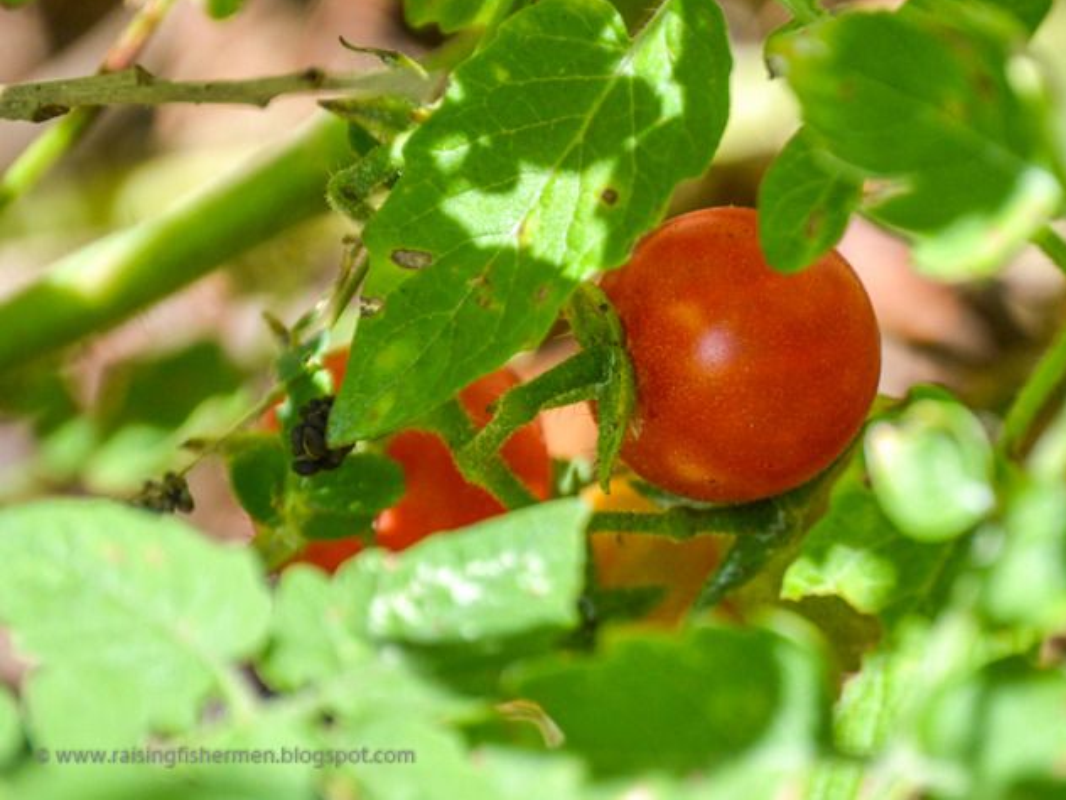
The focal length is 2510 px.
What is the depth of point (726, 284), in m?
0.219
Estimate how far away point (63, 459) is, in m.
0.326
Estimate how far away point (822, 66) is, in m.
0.167
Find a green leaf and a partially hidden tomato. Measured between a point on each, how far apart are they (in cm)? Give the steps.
Green leaf: at (530, 191), depth: about 20.2 cm
Partially hidden tomato: at (739, 360), depth: about 21.8 cm
Gap across the image: about 2.2 cm
Depth gap = 21.8 - 20.2 = 1.6 cm
Distance = sqrt(gap across the image^2 + depth gap^2) = sqrt(2.2^2 + 1.6^2) = 2.7 cm
